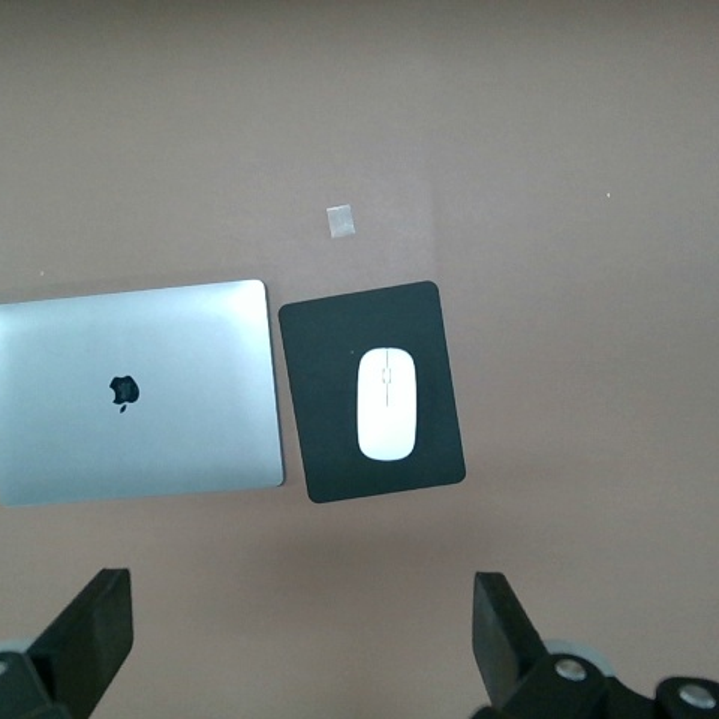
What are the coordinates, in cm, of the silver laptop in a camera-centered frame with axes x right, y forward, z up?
(-21.6, 59.0, -2.8)

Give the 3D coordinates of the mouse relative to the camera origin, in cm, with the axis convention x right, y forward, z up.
(4.7, 57.9, -0.2)

